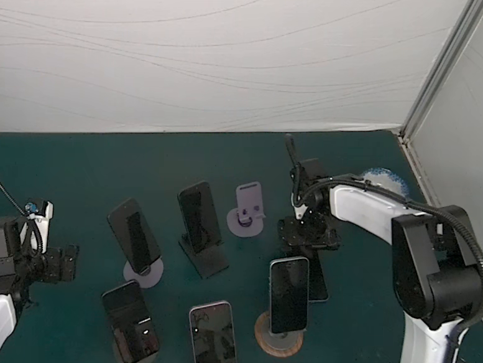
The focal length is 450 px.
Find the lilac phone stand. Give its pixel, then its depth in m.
(247, 220), 1.007 m
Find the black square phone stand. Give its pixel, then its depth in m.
(208, 257), 0.993 m
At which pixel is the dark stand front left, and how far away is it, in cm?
(146, 361), 82.6 cm
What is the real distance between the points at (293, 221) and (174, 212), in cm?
24.7
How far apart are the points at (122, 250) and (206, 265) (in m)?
0.20
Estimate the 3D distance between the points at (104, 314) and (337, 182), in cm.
45.8
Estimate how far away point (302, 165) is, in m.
0.86
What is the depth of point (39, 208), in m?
0.79
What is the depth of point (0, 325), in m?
0.58
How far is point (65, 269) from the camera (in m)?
0.81
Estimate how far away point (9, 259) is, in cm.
67.8
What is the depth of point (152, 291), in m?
0.97
